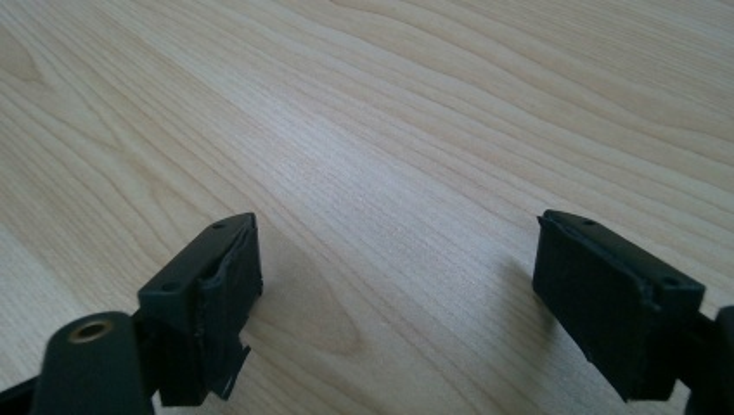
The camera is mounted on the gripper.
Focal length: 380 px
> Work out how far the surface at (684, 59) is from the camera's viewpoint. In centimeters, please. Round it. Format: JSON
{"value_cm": 15}
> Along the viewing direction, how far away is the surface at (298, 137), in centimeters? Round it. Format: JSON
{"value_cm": 13}
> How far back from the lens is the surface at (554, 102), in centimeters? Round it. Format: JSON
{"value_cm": 14}
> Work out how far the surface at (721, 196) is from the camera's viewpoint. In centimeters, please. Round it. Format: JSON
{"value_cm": 12}
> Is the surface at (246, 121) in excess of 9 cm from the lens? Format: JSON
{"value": true}
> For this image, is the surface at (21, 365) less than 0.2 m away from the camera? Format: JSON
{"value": true}
